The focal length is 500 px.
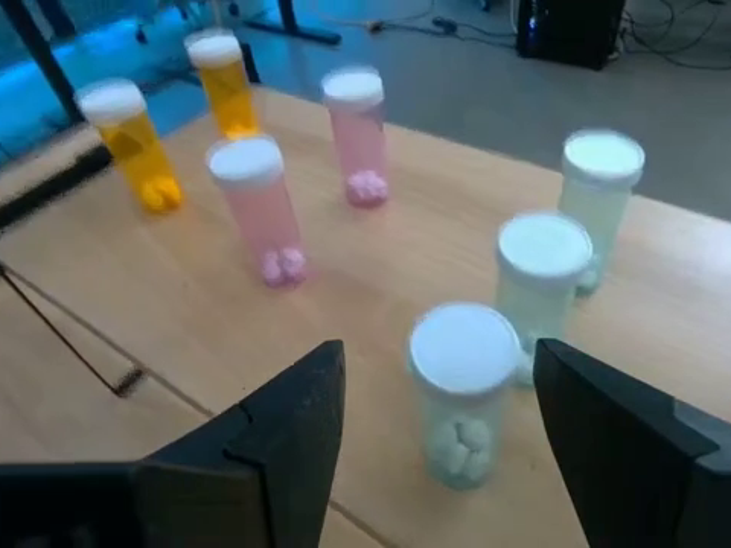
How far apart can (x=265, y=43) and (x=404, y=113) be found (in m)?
1.191

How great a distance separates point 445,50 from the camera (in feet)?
8.620

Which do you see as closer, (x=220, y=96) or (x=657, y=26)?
(x=220, y=96)

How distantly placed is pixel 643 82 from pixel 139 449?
101.06 inches

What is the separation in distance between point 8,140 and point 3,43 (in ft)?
3.191

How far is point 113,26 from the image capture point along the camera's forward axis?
3.215 meters

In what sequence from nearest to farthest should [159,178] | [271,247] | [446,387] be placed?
1. [446,387]
2. [271,247]
3. [159,178]

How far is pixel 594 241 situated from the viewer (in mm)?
176

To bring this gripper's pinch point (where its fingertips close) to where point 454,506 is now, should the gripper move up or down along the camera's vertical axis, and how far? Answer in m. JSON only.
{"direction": "down", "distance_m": 0.052}

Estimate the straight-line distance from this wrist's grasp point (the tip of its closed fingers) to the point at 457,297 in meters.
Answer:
0.098

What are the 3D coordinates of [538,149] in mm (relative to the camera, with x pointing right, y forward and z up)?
(694, 1925, 497)

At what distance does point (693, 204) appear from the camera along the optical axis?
1613mm

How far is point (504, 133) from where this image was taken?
6.645 feet

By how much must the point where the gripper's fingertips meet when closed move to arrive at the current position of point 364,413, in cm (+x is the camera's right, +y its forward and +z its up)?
(-1.9, 6.5, -3.0)

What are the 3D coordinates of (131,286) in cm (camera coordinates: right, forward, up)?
(-10.6, 23.3, -0.6)

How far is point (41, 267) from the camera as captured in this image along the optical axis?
250 mm

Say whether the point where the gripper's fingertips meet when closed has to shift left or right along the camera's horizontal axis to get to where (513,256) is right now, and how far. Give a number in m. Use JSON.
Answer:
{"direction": "right", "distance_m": 0.022}

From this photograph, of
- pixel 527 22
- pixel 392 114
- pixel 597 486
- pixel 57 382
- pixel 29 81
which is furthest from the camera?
pixel 29 81

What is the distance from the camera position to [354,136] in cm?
22.4

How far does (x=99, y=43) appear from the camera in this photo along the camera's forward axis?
3121 mm

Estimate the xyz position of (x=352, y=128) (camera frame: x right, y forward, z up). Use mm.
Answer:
(-5, 220, 65)

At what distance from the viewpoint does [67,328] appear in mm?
419

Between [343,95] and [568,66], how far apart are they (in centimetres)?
258.0

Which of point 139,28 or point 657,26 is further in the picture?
point 139,28

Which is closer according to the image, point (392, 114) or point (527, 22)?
point (392, 114)

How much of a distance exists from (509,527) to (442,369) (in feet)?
0.216

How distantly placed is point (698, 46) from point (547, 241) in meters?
3.002
